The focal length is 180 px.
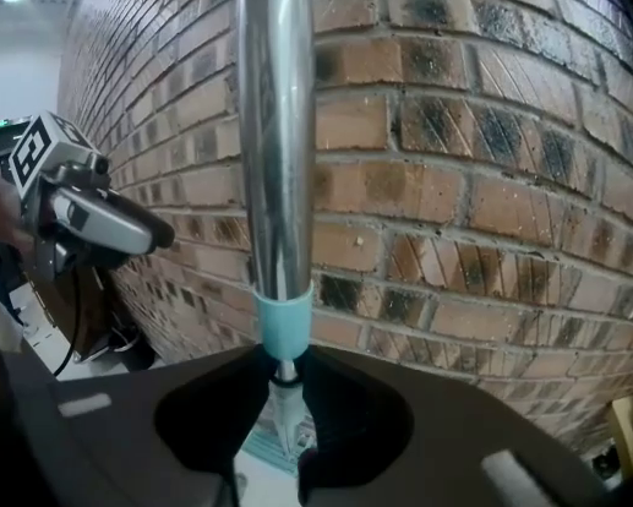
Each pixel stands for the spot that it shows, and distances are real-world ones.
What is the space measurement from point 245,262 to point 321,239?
126mm

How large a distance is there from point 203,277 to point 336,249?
0.27 metres

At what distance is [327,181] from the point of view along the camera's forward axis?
7.00 inches

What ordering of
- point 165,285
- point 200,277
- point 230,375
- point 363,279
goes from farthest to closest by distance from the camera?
point 165,285 → point 200,277 → point 363,279 → point 230,375

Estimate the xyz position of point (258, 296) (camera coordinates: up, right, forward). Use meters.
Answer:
(-0.019, -0.025, 0.076)

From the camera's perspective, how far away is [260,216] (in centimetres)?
5.9

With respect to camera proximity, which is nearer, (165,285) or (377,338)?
(377,338)

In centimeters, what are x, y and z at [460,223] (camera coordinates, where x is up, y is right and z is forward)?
(2.7, 13.3, 15.1)

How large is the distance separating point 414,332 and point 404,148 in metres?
0.20

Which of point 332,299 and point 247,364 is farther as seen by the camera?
point 332,299

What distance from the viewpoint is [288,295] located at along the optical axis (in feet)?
0.24

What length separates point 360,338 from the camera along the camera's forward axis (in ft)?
0.78

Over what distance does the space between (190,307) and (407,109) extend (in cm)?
54.1

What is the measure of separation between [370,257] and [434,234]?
0.07m

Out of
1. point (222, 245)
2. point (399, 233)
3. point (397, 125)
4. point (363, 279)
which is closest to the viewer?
point (397, 125)

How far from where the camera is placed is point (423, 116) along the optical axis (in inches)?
5.06

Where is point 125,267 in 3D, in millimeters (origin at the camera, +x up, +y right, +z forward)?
(-59, -807, 543)

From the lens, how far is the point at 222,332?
0.37 m

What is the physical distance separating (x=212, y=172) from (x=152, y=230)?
136mm

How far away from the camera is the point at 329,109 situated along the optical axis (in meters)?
0.15

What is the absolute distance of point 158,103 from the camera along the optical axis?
199 millimetres

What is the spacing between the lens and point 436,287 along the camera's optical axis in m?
0.18

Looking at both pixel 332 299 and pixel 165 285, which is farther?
pixel 165 285
